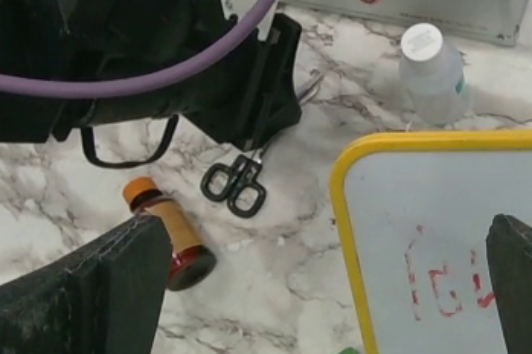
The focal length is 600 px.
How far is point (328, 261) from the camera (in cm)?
47.1
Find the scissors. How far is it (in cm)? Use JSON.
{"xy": [232, 185], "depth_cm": 51.4}
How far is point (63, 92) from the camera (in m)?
0.271
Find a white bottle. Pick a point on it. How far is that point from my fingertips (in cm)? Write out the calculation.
Where the fingertips would meet: at (324, 231), depth ≈ 14.9 cm
White bottle: at (432, 67), depth ≈ 40.5 cm
Ahead = object depth − fingertip depth = 40.5 − 14.9 = 25.6 cm
Right of the fingertips ≈ 6.3 cm
Down from the fingertips ≈ -7.7 cm
Straight-line distance = √(ahead² + right² + down²) = √(25.6² + 6.3² + (-7.7)²) = 27.5 cm
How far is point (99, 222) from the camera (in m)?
0.545
